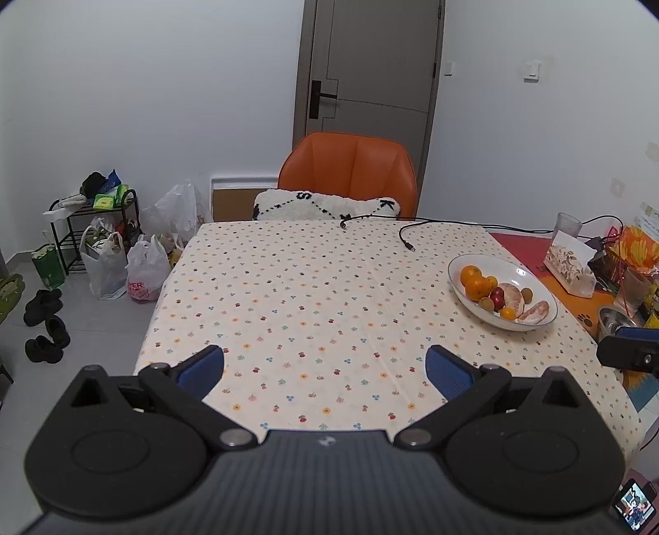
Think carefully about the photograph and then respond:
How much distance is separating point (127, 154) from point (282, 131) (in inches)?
39.15

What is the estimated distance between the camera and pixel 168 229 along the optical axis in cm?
154.3

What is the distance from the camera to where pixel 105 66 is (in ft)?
3.773

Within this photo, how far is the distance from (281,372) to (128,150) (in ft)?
6.157

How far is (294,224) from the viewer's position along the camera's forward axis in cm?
67.1

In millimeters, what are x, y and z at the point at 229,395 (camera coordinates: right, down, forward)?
(-101, 124, 288)

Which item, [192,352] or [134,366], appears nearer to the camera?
[192,352]

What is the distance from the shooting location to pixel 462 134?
147.9cm

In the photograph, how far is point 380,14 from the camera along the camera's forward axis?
1.326 meters

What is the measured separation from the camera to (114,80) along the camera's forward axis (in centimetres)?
122.5

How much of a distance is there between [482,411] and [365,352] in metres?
0.296

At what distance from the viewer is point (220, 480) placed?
1.76 inches

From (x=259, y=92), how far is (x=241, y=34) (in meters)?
0.393

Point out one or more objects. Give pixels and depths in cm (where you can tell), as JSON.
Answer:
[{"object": "white cushion", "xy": [325, 205], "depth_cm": 98.3}, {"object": "orange chair", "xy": [348, 173], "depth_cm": 106.5}, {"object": "grey door", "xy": [370, 69], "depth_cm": 152.9}, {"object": "black cable", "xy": [410, 246]}, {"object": "table", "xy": [312, 296], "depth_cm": 44.9}, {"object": "tissue box", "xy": [570, 268], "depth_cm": 51.9}]

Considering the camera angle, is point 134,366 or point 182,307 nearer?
point 182,307

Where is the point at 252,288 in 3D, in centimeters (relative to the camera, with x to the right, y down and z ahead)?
(-11.2, 2.0, 45.2)

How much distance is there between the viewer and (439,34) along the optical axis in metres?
1.418

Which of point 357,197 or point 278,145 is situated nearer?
point 357,197
